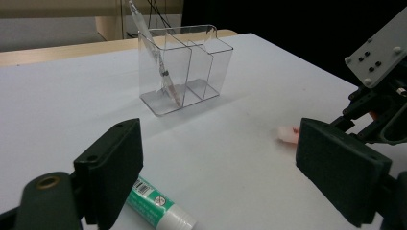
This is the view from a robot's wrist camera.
Find the true width of the organiser @ (218, 67). (Unit: inches) Roughly is fine. Answer: 5 inches
Which is closest to the camera between the organiser @ (218, 67) and the pen @ (154, 53)? Answer: the pen
how far away is the glue stick @ (160, 206) from the camera in this shot
(Unit: inches) Roughly is fine. Answer: 7 inches
